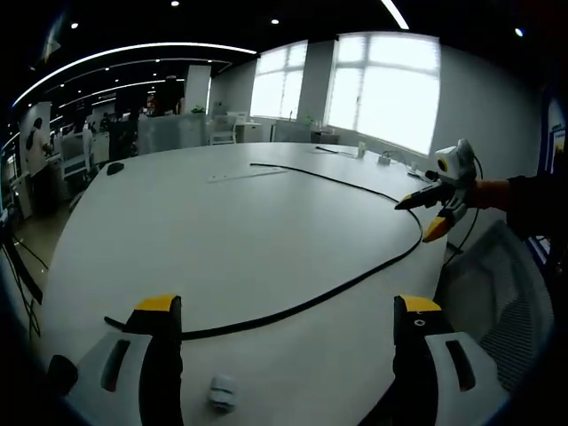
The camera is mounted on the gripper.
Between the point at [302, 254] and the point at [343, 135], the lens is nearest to the point at [302, 254].
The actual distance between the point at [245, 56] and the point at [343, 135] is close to 410 cm.
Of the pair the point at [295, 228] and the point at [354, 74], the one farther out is the point at [354, 74].
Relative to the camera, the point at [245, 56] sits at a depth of 389 cm.
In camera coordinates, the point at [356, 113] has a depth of 241 cm.
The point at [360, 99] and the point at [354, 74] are 48 cm apart.
